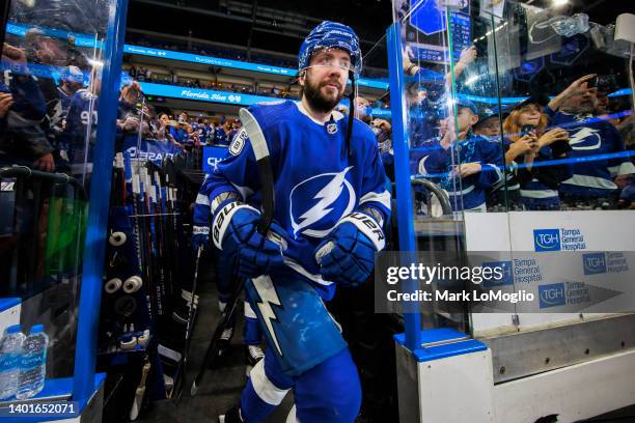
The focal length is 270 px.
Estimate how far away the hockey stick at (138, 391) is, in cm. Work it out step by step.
Edges: (148, 361), (132, 421)
Physical size: about 33.7 cm
Size in the image = sqrt((148 - 132)^2 + (421 - 361)^2) = 62 px
Depth = focal length * physical size / size in the image = 270 * 33.7 / 62 = 146.8 cm
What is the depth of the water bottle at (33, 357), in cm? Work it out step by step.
Edges: (39, 324), (29, 399)
Physical size: about 29.3 cm
Size in the image = sqrt((39 - 29)^2 + (399 - 324)^2) = 76 px
Depth = focal length * physical size / size in the image = 270 * 29.3 / 76 = 104.1 cm
